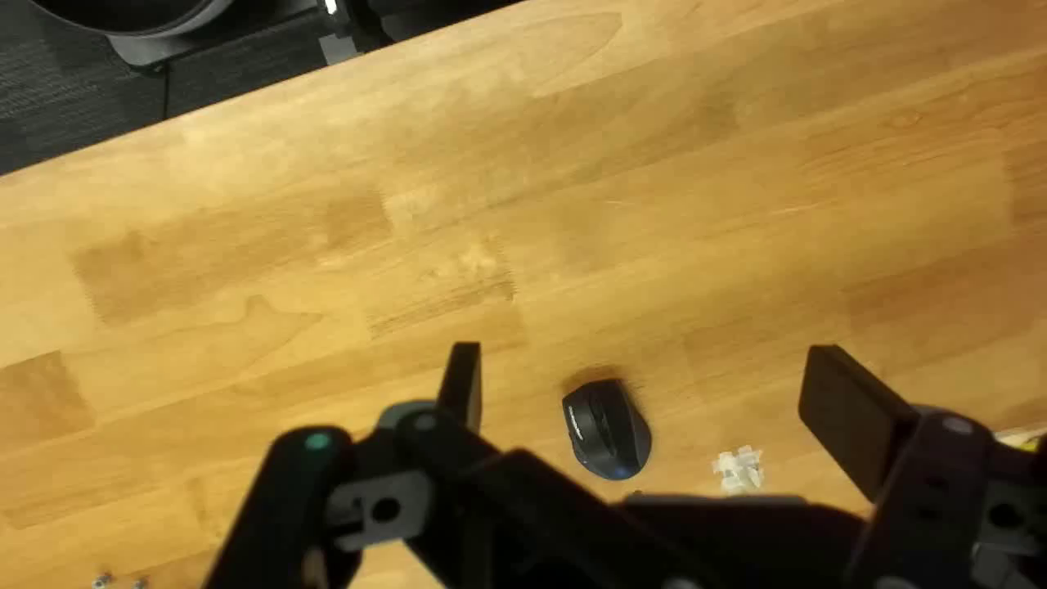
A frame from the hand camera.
Question: Does the width of the mouse at [608, 430] exceed 90 mm? (Y/N)
Answer: N

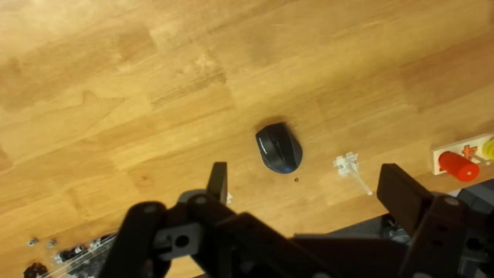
Question: Does the width of the red-orange cylinder at [455, 164] exceed 60 mm? (Y/N)
Answer: N

